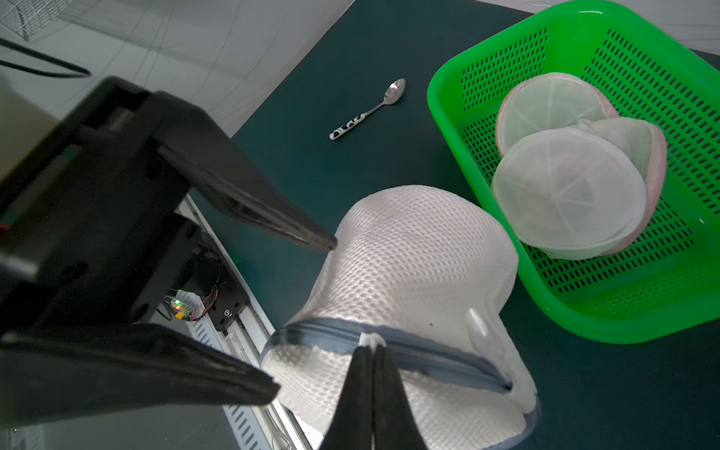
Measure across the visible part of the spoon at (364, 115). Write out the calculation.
Actual size ≈ 16.7 cm
Endpoints: (338, 137), (405, 83)
Apparent size = √((405 - 338)² + (137 - 83)²) = 86 px
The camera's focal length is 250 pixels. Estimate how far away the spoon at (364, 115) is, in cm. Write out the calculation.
Distance from the camera = focal length × actual size / apparent size = 250 × 16.7 / 86 = 48.5 cm
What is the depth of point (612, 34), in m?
0.34
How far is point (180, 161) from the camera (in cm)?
9.6
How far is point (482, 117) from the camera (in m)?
0.43
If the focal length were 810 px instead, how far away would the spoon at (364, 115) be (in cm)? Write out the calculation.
Distance from the camera = focal length × actual size / apparent size = 810 × 16.7 / 86 = 157.3 cm
